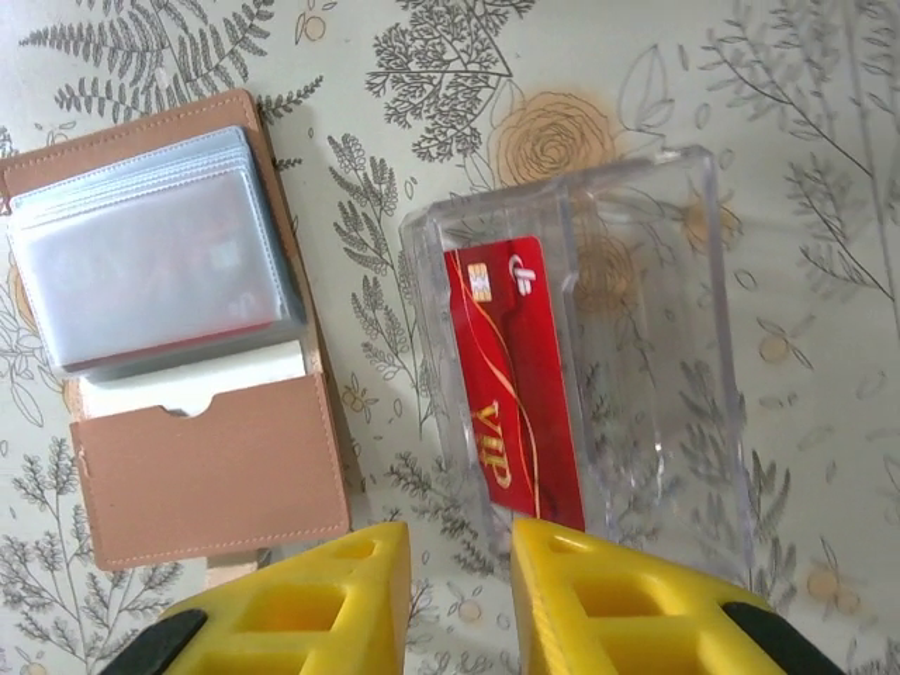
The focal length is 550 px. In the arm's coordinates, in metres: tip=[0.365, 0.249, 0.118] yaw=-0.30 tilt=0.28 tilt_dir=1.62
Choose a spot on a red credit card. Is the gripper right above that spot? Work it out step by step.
Red credit card: pixel (513, 387)
Where the gripper would land: (482, 405)
Gap right in the image ≈ 0.009 m
Gap up in the image ≈ 0.008 m
Image right, in the arm's axes = (cos(yaw), sin(yaw)) = (cos(-0.30), sin(-0.30)) = (0.955, -0.296)
Image up, in the arm's axes = (-sin(yaw), cos(yaw)) = (0.296, 0.955)
Move = gap right · image right + gap up · image up = 0.009 · (0.955, -0.296) + 0.008 · (0.296, 0.955) = (0.011, 0.005) m
New position = tip + move = (0.365, 0.249) + (0.011, 0.005) = (0.376, 0.254) m
Length of the move = √(0.011² + 0.005²) = 0.012 m
Lined up (within 0.02 m)? 0.012 < 0.02, so yes
